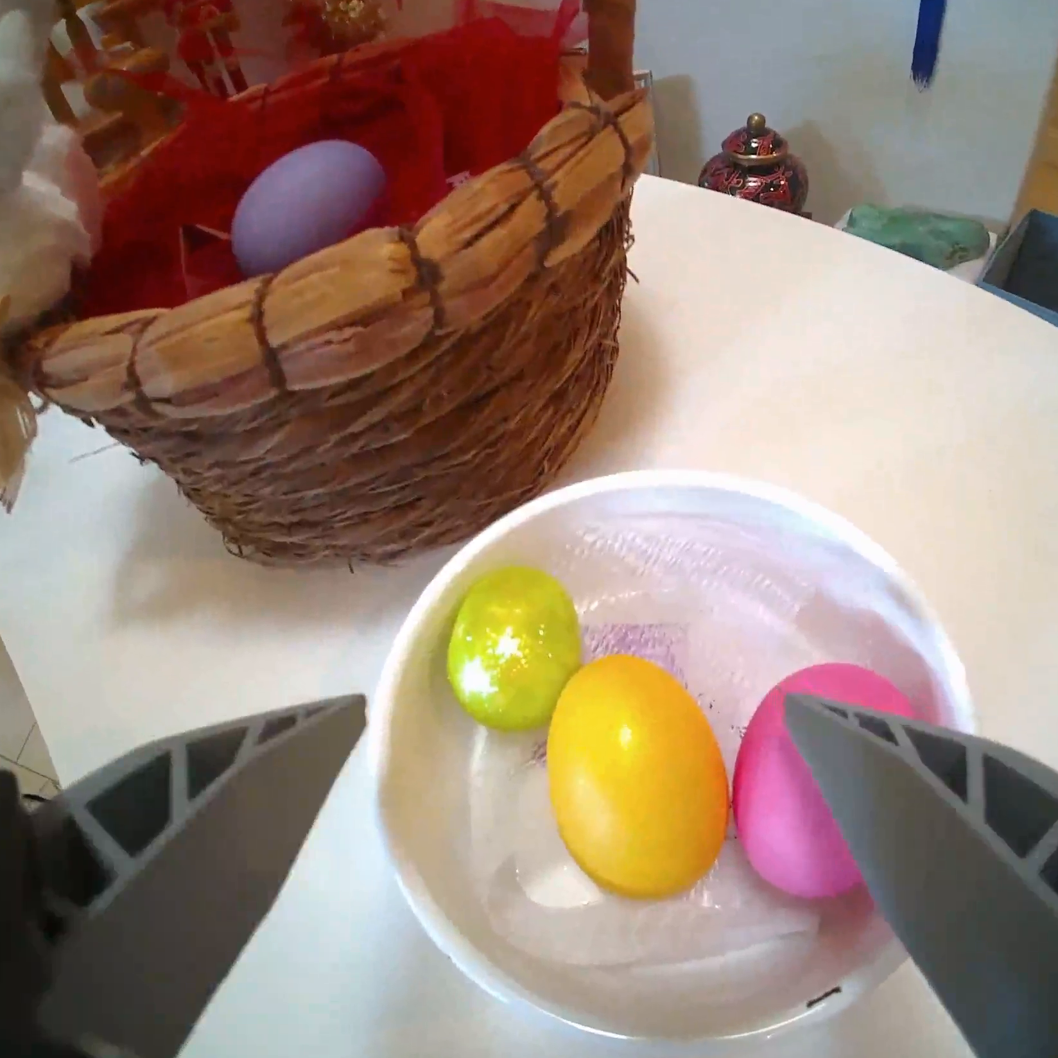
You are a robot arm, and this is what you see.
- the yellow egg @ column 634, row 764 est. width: 3.8 cm.
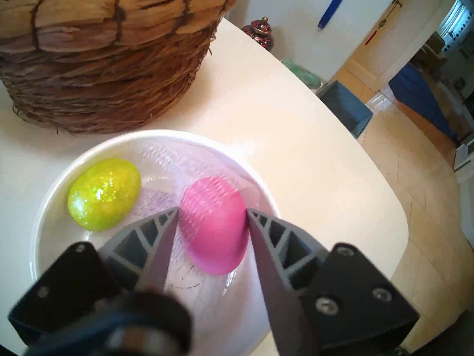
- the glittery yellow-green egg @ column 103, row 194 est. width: 4.4 cm.
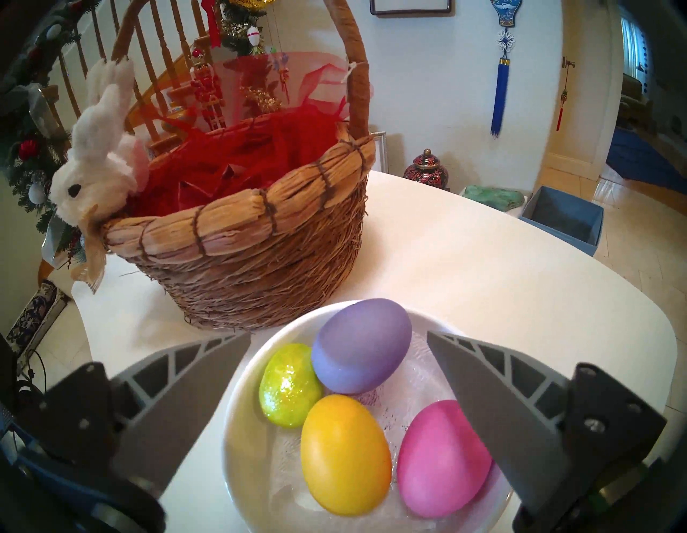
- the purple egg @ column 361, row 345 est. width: 5.3 cm.
